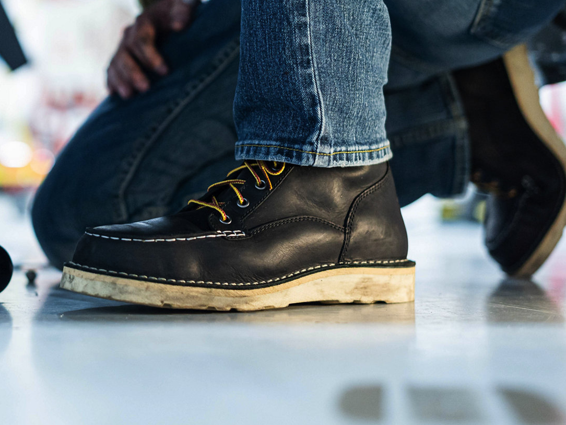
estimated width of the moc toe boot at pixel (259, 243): 123 mm
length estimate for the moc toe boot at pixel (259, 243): 293 mm
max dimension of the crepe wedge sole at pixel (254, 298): 295 mm
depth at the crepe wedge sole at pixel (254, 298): 790 mm
